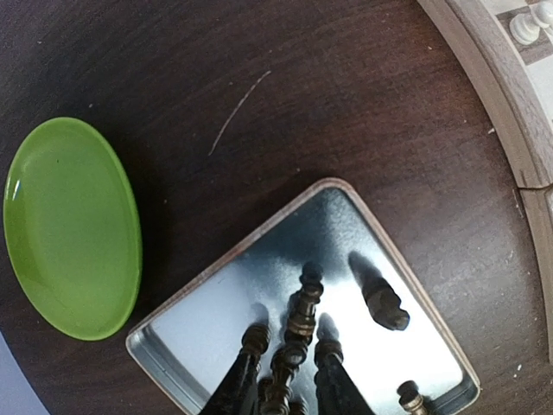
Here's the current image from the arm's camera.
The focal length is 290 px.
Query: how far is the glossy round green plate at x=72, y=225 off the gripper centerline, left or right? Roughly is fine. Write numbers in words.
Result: Left: fifteen centimetres
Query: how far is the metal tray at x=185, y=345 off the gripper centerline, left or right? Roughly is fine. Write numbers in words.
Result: Left: six centimetres
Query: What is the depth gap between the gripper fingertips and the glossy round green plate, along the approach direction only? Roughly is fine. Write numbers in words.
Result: Eight centimetres
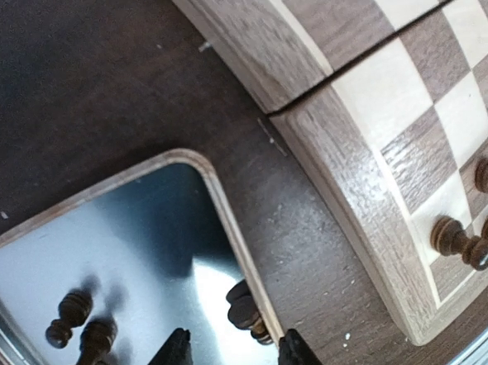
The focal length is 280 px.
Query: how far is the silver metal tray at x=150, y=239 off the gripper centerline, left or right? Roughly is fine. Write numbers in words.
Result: Left: four centimetres
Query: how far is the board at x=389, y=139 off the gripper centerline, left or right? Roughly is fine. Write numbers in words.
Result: Right: five centimetres
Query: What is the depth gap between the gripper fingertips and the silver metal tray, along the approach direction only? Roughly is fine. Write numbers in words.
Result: Three centimetres
